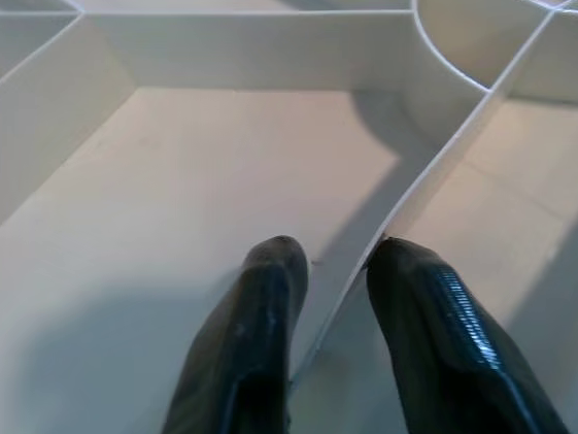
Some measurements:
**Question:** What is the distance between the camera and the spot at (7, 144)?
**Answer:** 14.1 cm.

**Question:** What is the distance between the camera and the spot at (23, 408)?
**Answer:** 11.1 cm.

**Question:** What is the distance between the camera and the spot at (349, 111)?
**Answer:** 14.3 cm.

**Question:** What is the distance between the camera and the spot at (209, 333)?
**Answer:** 6.9 cm.

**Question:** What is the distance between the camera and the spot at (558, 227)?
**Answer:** 11.1 cm.

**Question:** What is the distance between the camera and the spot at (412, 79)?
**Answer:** 12.8 cm.

